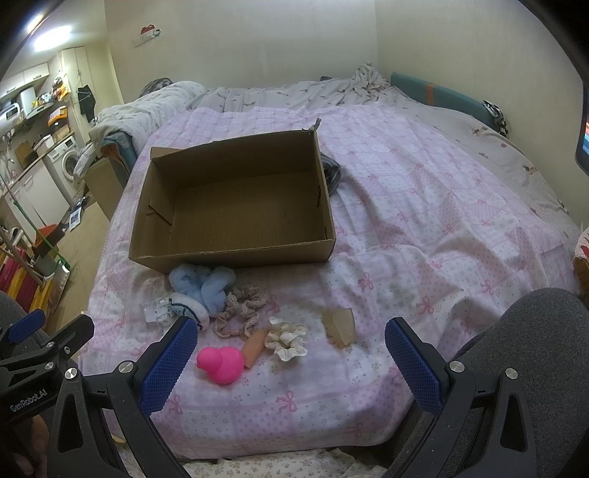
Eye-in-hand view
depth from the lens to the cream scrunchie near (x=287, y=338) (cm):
22.9
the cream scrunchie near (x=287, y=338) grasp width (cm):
4.2
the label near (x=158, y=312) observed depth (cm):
28.4
